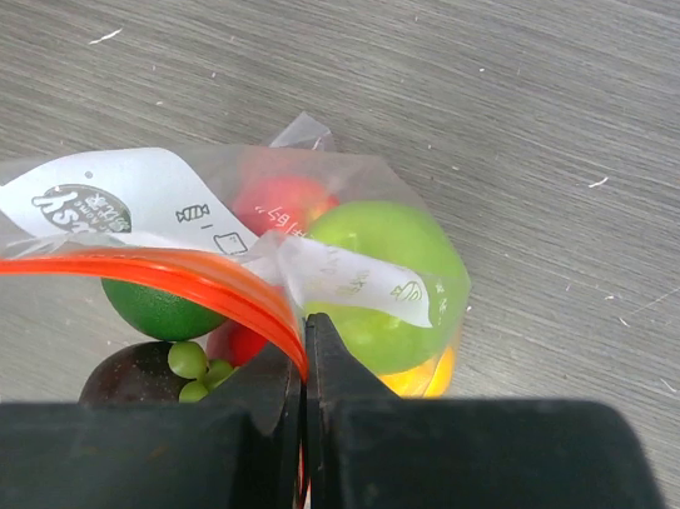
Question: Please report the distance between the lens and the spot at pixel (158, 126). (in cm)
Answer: 33.3 cm.

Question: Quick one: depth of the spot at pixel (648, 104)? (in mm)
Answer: 313 mm.

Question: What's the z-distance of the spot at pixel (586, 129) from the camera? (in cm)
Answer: 31.5 cm.

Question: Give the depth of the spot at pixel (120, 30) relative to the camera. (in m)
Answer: 0.333 m.

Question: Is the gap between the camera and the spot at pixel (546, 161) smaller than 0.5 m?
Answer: Yes.

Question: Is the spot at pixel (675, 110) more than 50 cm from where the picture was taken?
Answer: No.

